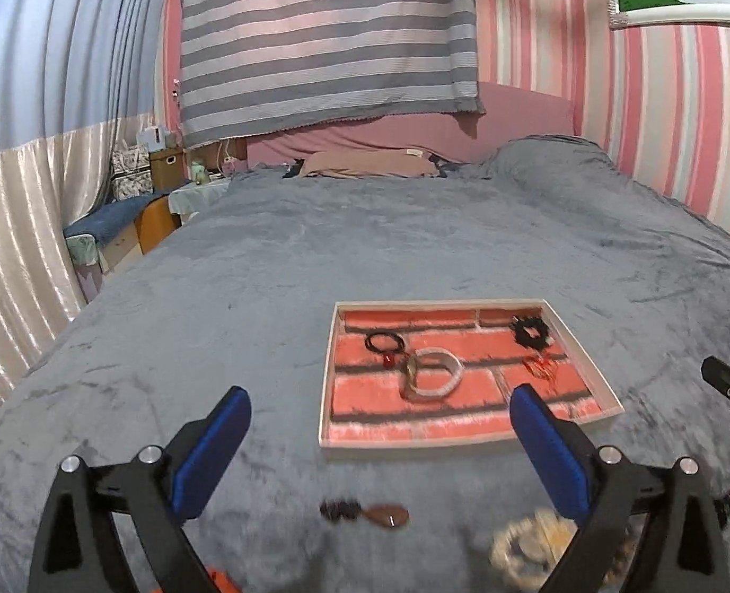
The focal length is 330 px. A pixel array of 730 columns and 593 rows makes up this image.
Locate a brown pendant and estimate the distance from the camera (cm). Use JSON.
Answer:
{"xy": [372, 514], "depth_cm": 23.3}

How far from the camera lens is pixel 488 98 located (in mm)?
1551

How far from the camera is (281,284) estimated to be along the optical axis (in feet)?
1.928

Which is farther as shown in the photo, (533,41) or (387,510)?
(533,41)

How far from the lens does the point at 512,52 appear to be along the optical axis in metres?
1.451

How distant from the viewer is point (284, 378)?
1.266ft

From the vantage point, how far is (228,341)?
445 millimetres

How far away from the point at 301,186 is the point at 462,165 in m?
0.897

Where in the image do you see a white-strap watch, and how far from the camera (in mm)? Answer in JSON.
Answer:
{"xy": [433, 380], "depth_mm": 381}

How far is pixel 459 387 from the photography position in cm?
36.8

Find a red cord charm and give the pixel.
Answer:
[539, 368]

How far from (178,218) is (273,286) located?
153.2cm

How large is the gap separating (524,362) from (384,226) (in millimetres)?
547

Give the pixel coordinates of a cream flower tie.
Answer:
[529,549]

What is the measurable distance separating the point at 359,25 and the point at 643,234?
5.454ft

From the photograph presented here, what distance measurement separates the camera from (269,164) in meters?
1.726

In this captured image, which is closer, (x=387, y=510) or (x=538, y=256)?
(x=387, y=510)

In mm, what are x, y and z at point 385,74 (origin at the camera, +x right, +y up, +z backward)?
(97, 1193, -1465)

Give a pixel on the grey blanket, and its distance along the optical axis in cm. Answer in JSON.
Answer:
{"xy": [431, 241], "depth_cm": 75.3}

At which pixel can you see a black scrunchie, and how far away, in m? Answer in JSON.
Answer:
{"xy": [530, 331], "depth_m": 0.448}

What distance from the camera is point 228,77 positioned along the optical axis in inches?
56.38

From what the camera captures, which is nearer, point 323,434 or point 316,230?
point 323,434

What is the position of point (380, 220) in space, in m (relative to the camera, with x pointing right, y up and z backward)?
(0.043, 0.211, -0.891)
